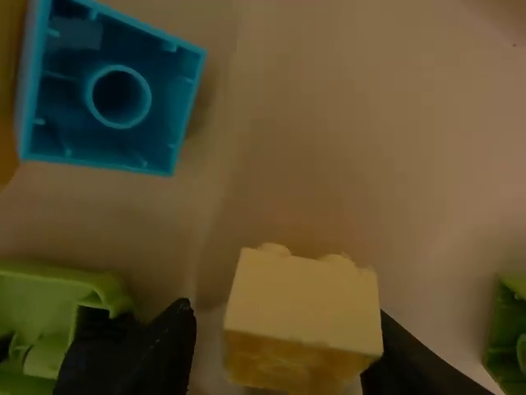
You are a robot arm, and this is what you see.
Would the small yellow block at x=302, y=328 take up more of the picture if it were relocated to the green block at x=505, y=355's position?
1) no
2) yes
1) no
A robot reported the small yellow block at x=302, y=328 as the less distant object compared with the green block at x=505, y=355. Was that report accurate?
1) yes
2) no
1) yes
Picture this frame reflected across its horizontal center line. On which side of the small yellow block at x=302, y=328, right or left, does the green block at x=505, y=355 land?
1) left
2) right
2) right
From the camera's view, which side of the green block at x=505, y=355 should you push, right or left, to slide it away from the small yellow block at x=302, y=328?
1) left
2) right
1) left
